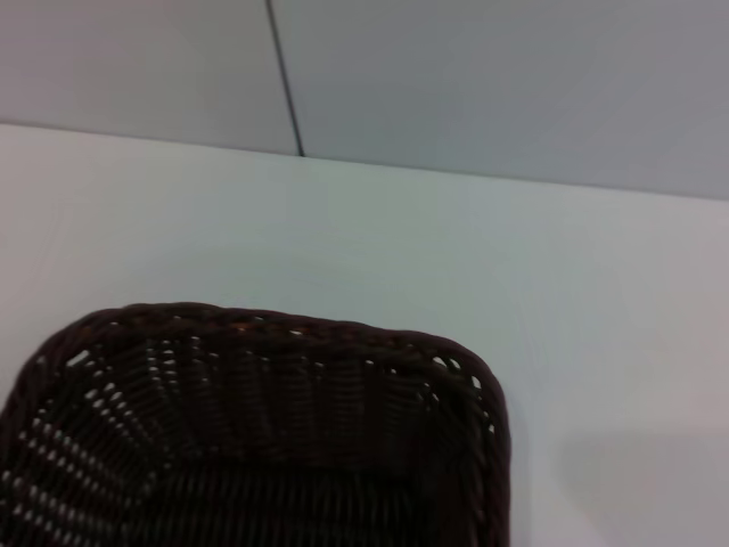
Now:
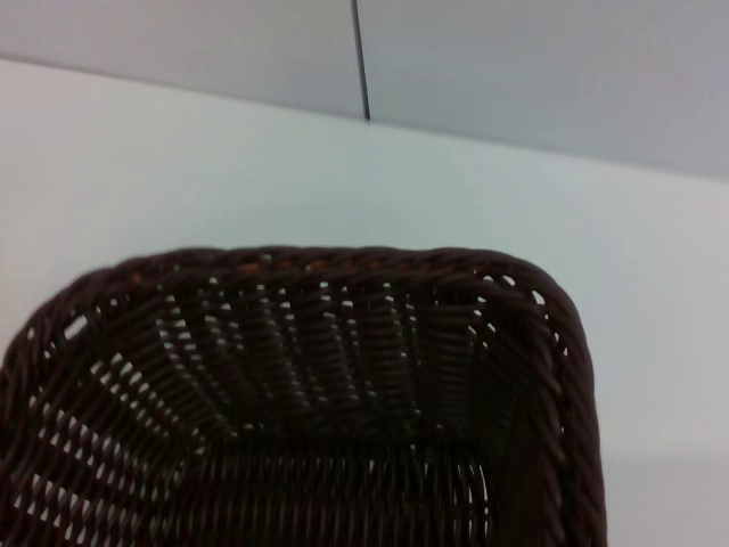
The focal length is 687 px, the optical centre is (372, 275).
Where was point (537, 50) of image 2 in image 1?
[442, 86]
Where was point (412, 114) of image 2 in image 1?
[341, 148]
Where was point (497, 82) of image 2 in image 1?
[411, 115]
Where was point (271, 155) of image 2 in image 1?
[216, 197]
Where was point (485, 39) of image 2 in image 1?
[396, 80]
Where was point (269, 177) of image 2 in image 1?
[216, 218]
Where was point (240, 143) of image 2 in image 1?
[186, 188]
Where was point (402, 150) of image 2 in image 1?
[336, 181]
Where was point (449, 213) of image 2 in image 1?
[383, 235]
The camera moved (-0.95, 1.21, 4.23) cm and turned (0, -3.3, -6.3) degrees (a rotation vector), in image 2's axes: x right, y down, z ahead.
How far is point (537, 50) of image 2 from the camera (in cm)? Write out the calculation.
Same point in image 1: (442, 86)
Lens distortion: small
Corrected for the turn = (442, 86) rotated by (0, 3.3, 6.3) degrees = (503, 95)
Disparity in y = 95 - 50 = 45 px
Pixels from centre = 95 - 275 = -180 px
Depth = (focal length * move down - pixels from centre * move ahead) / disparity = (687 * 1.21 - (-180) * 4.23) / 45 = (831.27 - (-761.4)) / 45 = 1592.67 / 45 = 35.4 cm
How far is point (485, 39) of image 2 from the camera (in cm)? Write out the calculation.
Same point in image 1: (396, 80)
Lens distortion: small
Corrected for the turn = (396, 80) rotated by (0, 3.3, 6.3) degrees = (457, 85)
Disparity in y = 85 - 39 = 46 px
Pixels from centre = 85 - 275 = -190 px
Depth = (focal length * move down - pixels from centre * move ahead) / disparity = (687 * 1.21 - (-190) * 4.23) / 46 = (831.27 - (-803.7)) / 46 = 1634.97 / 46 = 35.5 cm
